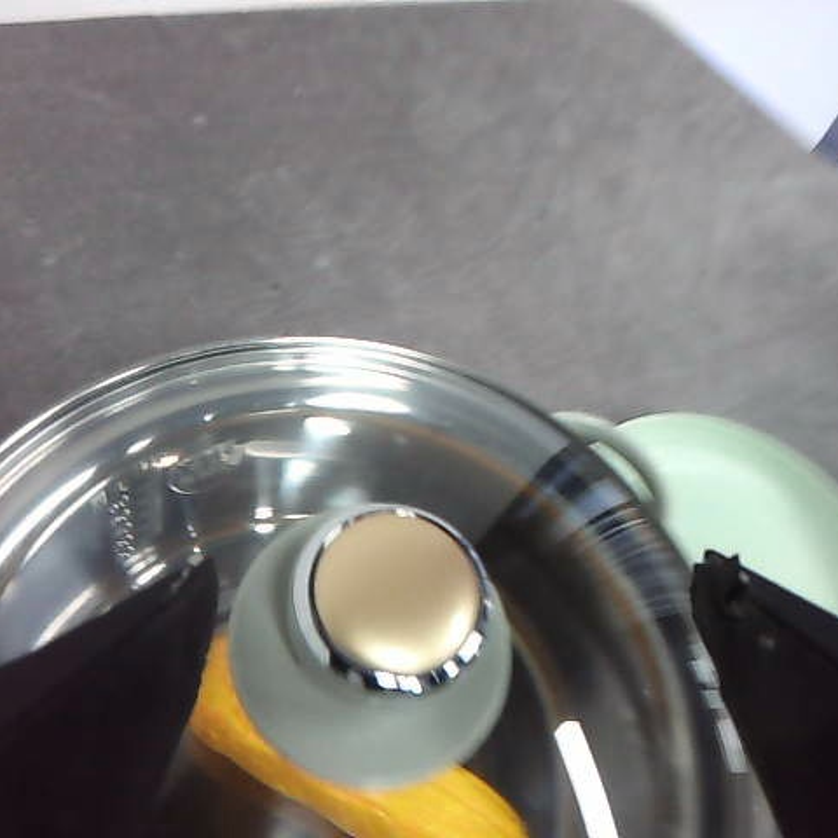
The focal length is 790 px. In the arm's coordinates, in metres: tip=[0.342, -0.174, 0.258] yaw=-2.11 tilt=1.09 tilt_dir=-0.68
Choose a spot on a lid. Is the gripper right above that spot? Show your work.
Lid: pixel (203, 453)
Going straight down, the gripper lands at: (395, 700)
Error right in the image ≈ -0.061 m
Error up in the image ≈ 0.107 m
Image right, in the arm's axes = (cos(yaw), sin(yaw)) = (cos(-2.11), sin(-2.11)) = (-0.513, -0.858)
Image up, in the arm's axes = (-sin(yaw), cos(yaw)) = (0.858, -0.513)
Move = error right · image right + error up · image up = -0.061 · (-0.513, -0.858) + 0.107 · (0.858, -0.513) = (0.123, -0.003) m
New position = tip + move = (0.342, -0.174) + (0.123, -0.003) = (0.465, -0.177) m
Length of the move = √(0.123² + (-0.003)²) = 0.123 m
Lined up (within 0.02 m)? 0.123 ≥ 0.02, so no
